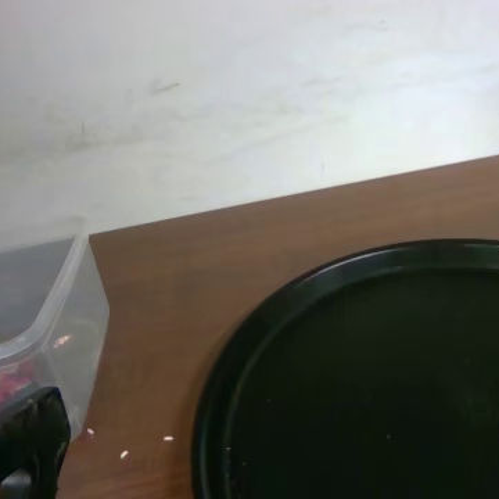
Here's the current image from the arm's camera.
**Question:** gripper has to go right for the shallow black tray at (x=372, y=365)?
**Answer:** Yes

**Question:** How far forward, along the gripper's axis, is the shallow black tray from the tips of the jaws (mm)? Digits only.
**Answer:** 189

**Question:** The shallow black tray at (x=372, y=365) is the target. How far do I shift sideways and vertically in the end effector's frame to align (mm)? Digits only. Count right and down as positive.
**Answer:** [61, 149]

